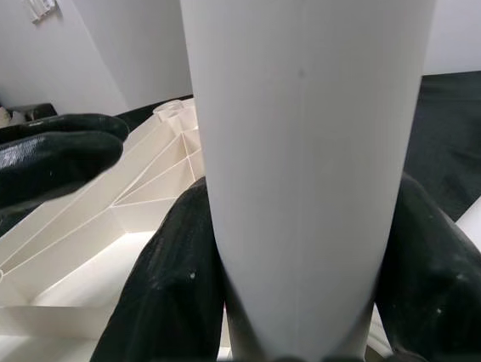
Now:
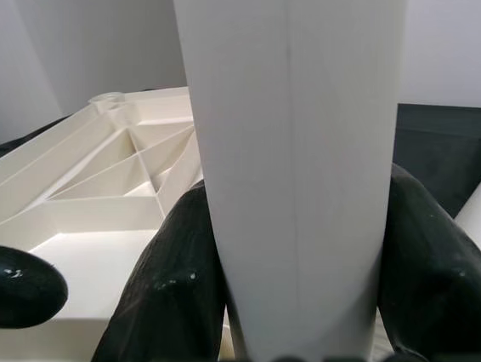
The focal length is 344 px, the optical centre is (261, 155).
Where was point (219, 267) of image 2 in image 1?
on the gripper
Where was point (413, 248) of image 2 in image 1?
on the gripper
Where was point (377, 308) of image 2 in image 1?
on the gripper
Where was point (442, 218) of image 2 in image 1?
on the gripper
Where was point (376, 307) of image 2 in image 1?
on the gripper
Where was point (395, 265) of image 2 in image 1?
on the gripper
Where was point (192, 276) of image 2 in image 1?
on the gripper
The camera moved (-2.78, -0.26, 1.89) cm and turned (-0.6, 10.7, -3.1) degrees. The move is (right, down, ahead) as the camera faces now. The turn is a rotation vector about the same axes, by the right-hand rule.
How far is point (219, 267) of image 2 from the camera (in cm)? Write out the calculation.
Match in image 1: it moves with the camera, so can't triangulate
Depth: about 6.6 cm
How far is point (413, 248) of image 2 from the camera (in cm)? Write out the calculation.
Match in image 1: it moves with the camera, so can't triangulate
Depth: about 5.8 cm
